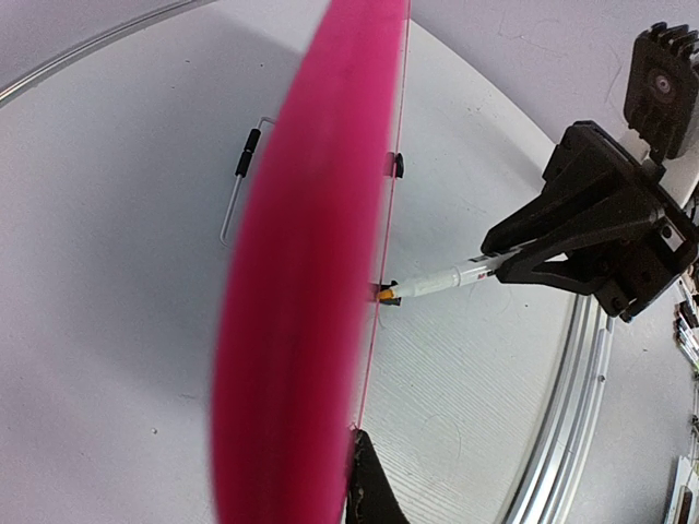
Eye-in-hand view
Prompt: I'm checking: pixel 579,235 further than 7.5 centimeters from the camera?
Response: yes

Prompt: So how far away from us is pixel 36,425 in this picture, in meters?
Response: ~0.195 meters

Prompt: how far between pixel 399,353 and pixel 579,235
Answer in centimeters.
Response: ~22.6 centimeters

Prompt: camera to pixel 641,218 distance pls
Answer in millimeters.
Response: ~130 millimeters

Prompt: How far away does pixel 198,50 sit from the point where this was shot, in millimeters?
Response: ~400 millimeters

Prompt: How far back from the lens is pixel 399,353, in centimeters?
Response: ~33.6 centimeters

